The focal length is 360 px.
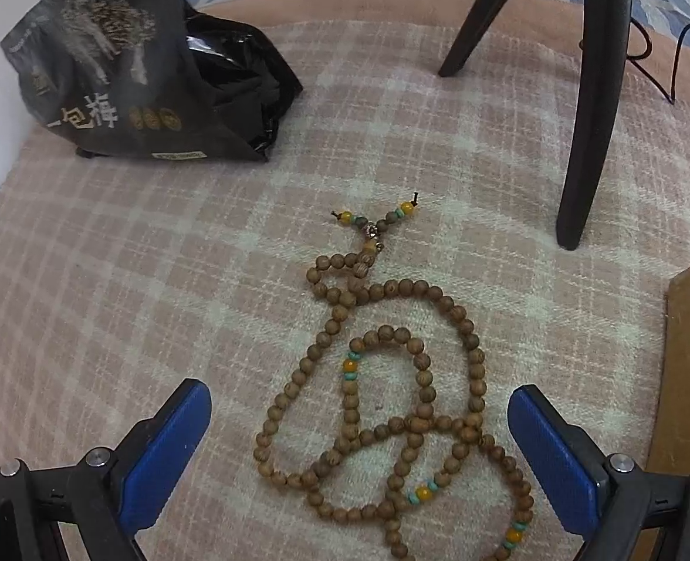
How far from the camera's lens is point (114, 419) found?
16.2 cm

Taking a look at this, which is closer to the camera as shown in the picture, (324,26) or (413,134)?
(413,134)

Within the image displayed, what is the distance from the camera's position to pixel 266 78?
175 mm

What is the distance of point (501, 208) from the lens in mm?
159

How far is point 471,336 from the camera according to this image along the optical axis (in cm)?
13.5

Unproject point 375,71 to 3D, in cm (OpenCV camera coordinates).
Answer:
(1.9, -13.5, 20.6)

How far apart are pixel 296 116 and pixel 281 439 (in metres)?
0.179

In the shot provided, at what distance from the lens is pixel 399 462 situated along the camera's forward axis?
127mm

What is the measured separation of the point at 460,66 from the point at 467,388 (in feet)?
0.614

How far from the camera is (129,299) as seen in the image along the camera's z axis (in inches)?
7.29

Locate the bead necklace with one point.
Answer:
(395, 422)

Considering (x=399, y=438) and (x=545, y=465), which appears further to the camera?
(x=399, y=438)

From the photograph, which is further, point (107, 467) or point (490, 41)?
point (490, 41)

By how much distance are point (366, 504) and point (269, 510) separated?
0.142 ft

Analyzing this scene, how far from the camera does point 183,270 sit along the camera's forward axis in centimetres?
18.2

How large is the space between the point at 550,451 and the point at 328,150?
0.174 meters

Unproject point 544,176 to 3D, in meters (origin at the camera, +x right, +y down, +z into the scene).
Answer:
(0.102, -0.053, 0.159)

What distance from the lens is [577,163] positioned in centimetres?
12.5
